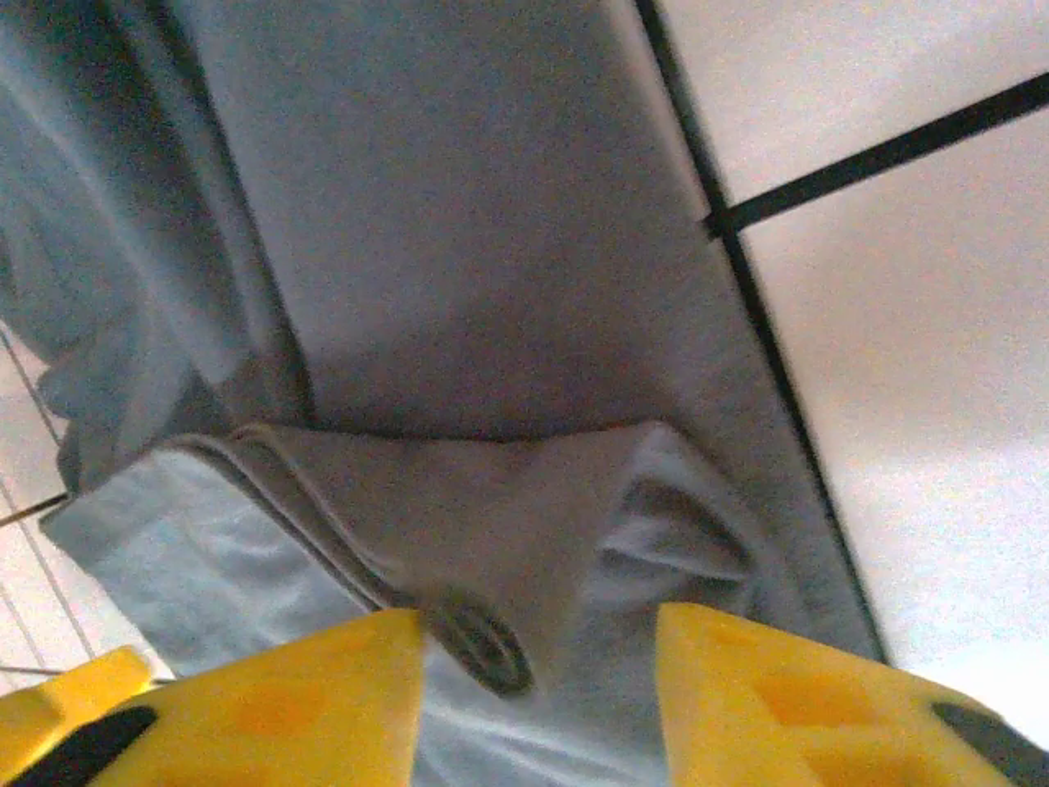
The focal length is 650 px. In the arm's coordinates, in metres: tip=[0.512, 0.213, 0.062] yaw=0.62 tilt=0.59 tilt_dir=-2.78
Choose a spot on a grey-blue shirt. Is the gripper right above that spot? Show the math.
Grey-blue shirt: pixel (461, 246)
Where the gripper would land: (636, 535)
Offset right in the picture ≈ -0.041 m
Offset up in the picture ≈ 0.050 m
Picture right, in the arm's axes = (cos(yaw), sin(yaw)) = (cos(0.62), sin(0.62)) = (0.814, 0.581)
Picture up, in the arm's axes = (-sin(yaw), cos(yaw)) = (-0.581, 0.814)
Move = offset right * picture right + offset up * picture up = -0.041 * (0.814, 0.581) + 0.050 * (-0.581, 0.814) = (-0.062, 0.017) m
Goal = tip + move = (0.512, 0.213) + (-0.062, 0.017) = (0.450, 0.230) m
Distance to move = sqrt((-0.062)^2 + 0.017^2) = 0.064 m
Lined up (within 0.02 m)? 0.064 >= 0.02, so no
